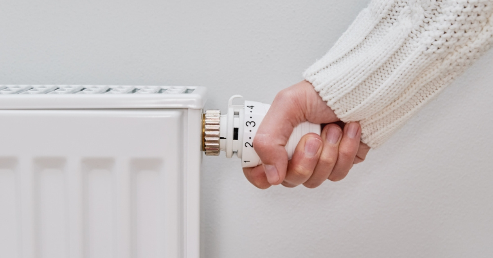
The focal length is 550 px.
(1) How much further from the camera does the spot at (481,200) appear to be than the spot at (402,106)?
[a] 8.1cm
[b] 61.4cm
[c] 31.3cm
[d] 15.9cm
Solution: [d] 15.9cm
(2) distance the white plastic dial located at (248,128) and the spot at (402,106)
[a] 12.6cm
[b] 21.9cm
Solution: [a] 12.6cm
(3) Is the spot at (81,43) or the spot at (91,212) the nearer one?
[a] the spot at (81,43)
[b] the spot at (91,212)
Solution: [b] the spot at (91,212)
(4) Give the depth of the white plastic dial relative to the camera.
[a] 66.3cm
[b] 44.1cm
Solution: [b] 44.1cm
(5) how far apart the spot at (81,43) and the spot at (481,200)
[a] 96.6cm
[b] 45.7cm
Solution: [b] 45.7cm
